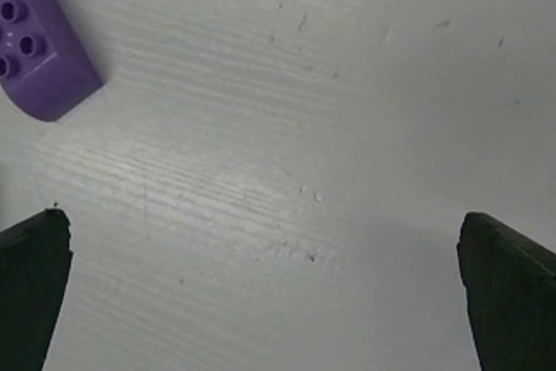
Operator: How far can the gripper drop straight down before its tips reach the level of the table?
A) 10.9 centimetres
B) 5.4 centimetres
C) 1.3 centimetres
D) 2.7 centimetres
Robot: A
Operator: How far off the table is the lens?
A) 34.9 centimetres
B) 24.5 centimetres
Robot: B
